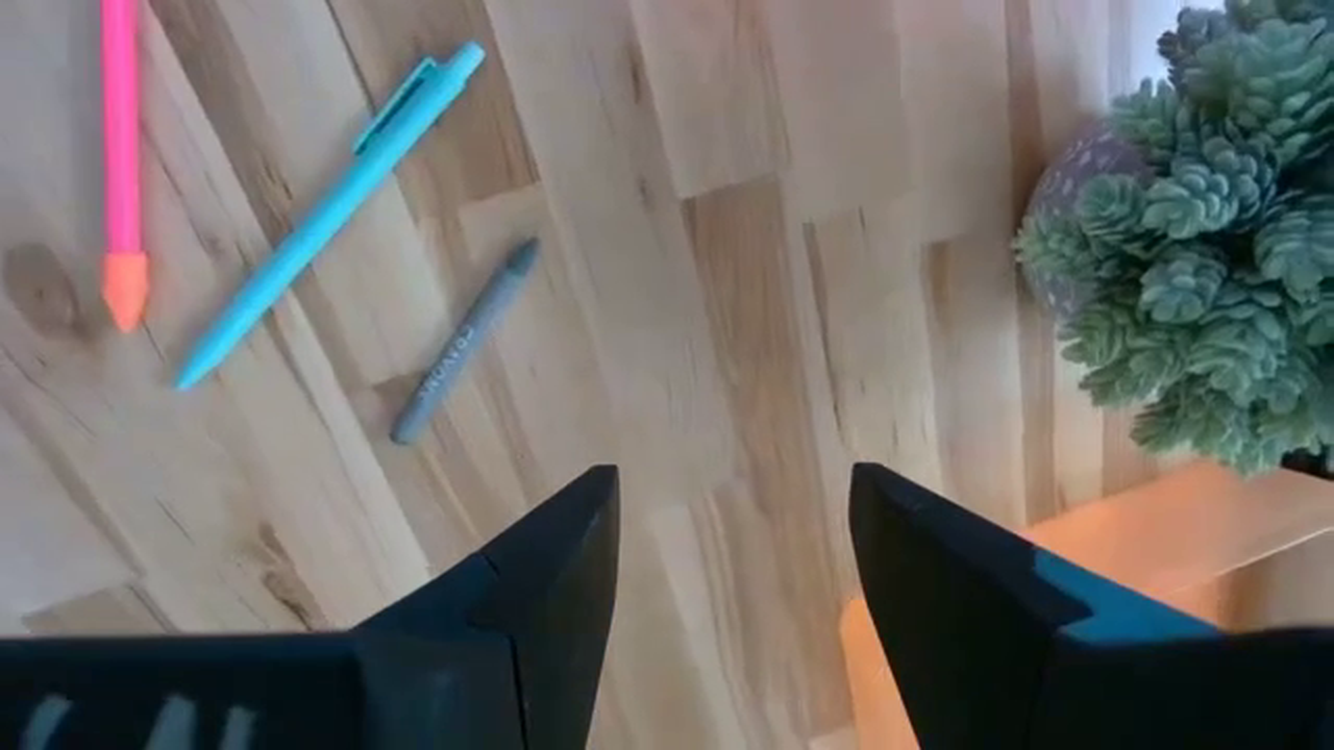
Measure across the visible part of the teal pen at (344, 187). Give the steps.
Real size: about 14.5 cm
Edges: (177, 379), (472, 42)
Size in pixels = sqrt((472 - 177)^2 + (379 - 42)^2) = 448 px
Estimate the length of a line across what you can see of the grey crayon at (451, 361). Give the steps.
Real size: about 9.0 cm
Edges: (396, 442), (536, 240)
Size in pixels = sqrt((536 - 396)^2 + (442 - 240)^2) = 246 px
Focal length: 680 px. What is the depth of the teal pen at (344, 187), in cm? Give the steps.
Depth = focal length * real size / size in pixels = 680 * 14.5 / 448 = 22.0 cm
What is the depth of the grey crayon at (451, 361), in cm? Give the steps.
Depth = focal length * real size / size in pixels = 680 * 9.0 / 246 = 24.9 cm
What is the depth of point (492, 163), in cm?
22.2
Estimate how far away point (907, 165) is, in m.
0.258
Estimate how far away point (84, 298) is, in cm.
20.7
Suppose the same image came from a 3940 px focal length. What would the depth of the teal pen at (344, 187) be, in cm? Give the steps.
Depth = focal length * real size / size in pixels = 3940 * 14.5 / 448 = 127.5 cm
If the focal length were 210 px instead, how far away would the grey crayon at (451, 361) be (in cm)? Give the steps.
Depth = focal length * real size / size in pixels = 210 * 9.0 / 246 = 7.7 cm
